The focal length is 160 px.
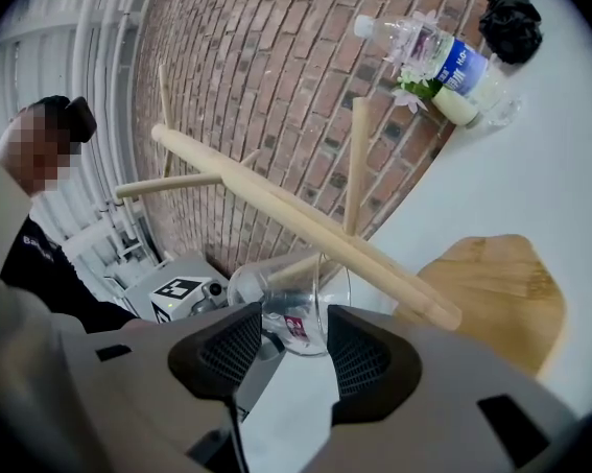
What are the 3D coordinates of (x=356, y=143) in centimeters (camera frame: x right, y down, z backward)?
(3.1, -4.7, -7.0)

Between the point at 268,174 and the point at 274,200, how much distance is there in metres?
0.442

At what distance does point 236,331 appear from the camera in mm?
73

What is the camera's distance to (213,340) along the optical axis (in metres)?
0.057

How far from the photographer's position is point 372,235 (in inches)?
17.34

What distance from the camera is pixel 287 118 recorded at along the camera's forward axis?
0.365 metres

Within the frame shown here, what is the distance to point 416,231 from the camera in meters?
0.233

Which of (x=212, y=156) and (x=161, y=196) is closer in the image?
(x=212, y=156)

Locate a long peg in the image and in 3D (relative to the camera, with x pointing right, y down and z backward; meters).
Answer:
(303, 219), at (0.004, -0.010, -0.090)

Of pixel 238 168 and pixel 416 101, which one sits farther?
pixel 416 101

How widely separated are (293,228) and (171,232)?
1522mm

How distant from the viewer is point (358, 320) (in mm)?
78

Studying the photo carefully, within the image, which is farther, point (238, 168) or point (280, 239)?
point (280, 239)

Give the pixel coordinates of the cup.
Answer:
(291, 309)

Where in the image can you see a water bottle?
[450,64]

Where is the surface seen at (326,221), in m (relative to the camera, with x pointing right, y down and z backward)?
(0.018, -0.008, -0.090)

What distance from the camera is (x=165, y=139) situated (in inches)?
4.20

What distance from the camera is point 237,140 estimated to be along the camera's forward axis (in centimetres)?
46.2

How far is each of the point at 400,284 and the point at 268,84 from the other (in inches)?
20.91

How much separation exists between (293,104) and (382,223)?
405 millimetres
